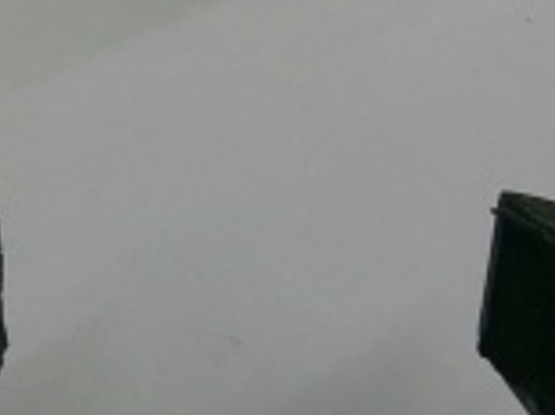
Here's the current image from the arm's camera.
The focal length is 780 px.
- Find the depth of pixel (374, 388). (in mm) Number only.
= 167
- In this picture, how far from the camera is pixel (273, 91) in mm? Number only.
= 245
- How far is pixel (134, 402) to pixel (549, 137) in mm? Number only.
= 140
